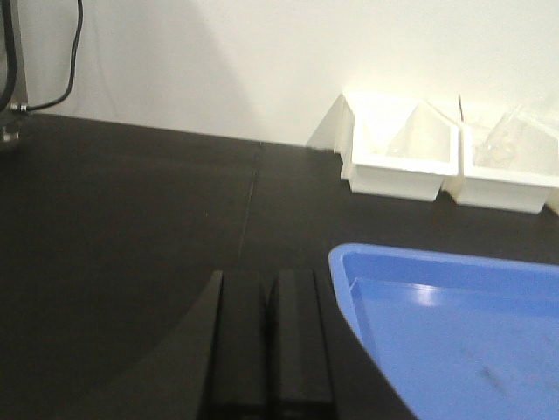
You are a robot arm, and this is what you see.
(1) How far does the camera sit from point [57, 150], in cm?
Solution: About 67.6 centimetres from the camera.
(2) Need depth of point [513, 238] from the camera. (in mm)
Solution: That's 553 millimetres.
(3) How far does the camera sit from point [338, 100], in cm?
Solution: 79.6 centimetres, roughly.
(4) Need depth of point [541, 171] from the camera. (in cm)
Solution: Somewhere near 63.8 centimetres.
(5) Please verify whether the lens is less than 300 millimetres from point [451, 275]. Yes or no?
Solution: no
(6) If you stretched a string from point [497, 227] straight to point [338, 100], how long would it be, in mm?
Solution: ~353 millimetres
